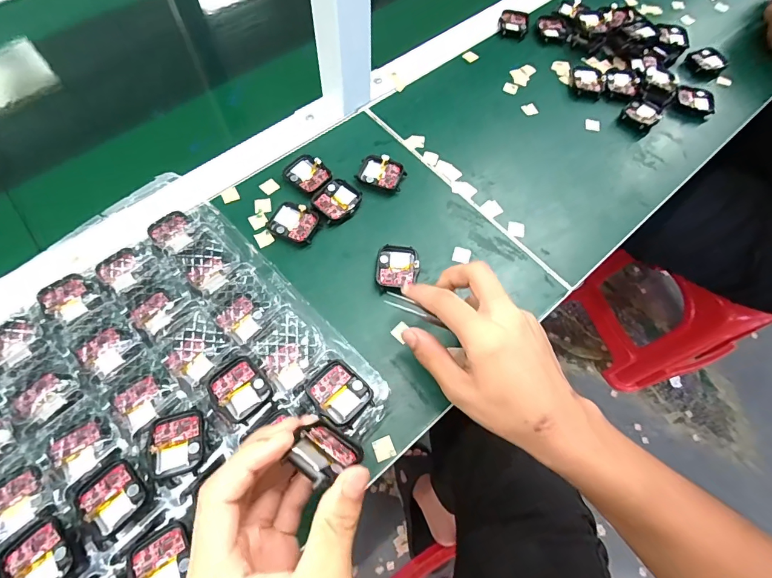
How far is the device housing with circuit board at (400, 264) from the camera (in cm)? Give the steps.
Edges: (397, 246), (397, 289)
Real size ≈ 4.0 cm
Size in the image = 289 - 246 = 43 px
Focal length ≈ 410 px
Depth = focal length * real size / size in the image = 410 * 4.0 / 43 = 38.1 cm
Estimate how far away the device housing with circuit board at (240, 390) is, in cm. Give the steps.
Edges: (217, 410), (261, 372)
Real size ≈ 4.4 cm
Size in the image = sqrt((261 - 217)^2 + (410 - 372)^2) = 58 px
Depth = focal length * real size / size in the image = 410 * 4.4 / 58 = 31.1 cm
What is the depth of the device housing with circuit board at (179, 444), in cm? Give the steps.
Edges: (176, 414), (176, 475)
Real size ≈ 4.3 cm
Size in the image = 475 - 414 = 61 px
Depth = focal length * real size / size in the image = 410 * 4.3 / 61 = 28.9 cm
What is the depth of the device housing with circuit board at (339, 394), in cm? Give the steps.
Edges: (316, 374), (360, 413)
Real size ≈ 4.4 cm
Size in the image = sqrt((360 - 316)^2 + (413 - 374)^2) = 59 px
Depth = focal length * real size / size in the image = 410 * 4.4 / 59 = 30.6 cm
